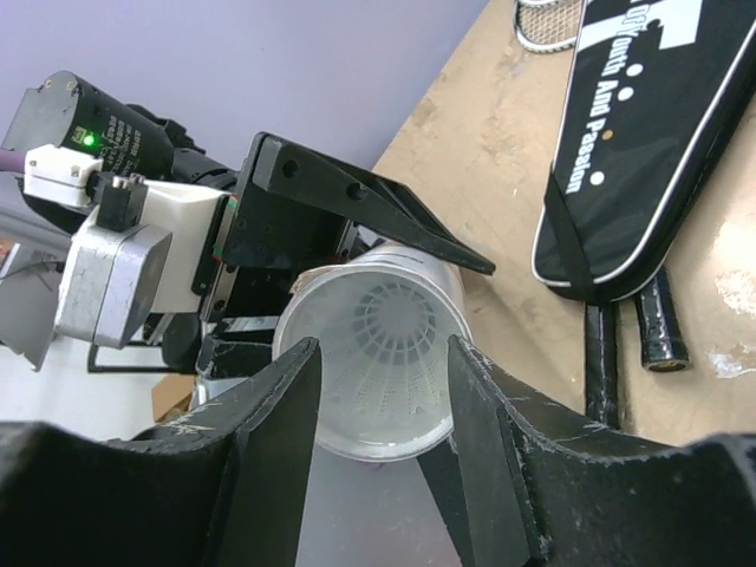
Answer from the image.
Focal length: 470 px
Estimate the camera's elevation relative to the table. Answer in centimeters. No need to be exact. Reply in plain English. The lens's height over the table is 36 centimeters.
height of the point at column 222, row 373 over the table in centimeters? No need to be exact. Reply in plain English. The point at column 222, row 373 is 27 centimeters above the table.
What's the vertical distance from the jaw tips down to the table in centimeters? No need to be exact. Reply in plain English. The tool tip's height over the table is 26 centimeters.
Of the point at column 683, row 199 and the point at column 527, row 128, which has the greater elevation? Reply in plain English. The one that's higher is the point at column 683, row 199.
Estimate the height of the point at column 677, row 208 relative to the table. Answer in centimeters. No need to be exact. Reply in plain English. The point at column 677, row 208 is 4 centimeters above the table.
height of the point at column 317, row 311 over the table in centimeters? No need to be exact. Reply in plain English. Relative to the table, the height of the point at column 317, row 311 is 28 centimeters.
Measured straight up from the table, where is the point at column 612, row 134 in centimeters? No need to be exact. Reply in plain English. Relative to the table, the height of the point at column 612, row 134 is 4 centimeters.
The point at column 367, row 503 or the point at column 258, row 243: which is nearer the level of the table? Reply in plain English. Of the point at column 367, row 503 and the point at column 258, row 243, the point at column 367, row 503 is lower.
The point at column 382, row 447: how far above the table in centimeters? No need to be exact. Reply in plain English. Measured up from the table, the point at column 382, row 447 is at 25 centimeters.
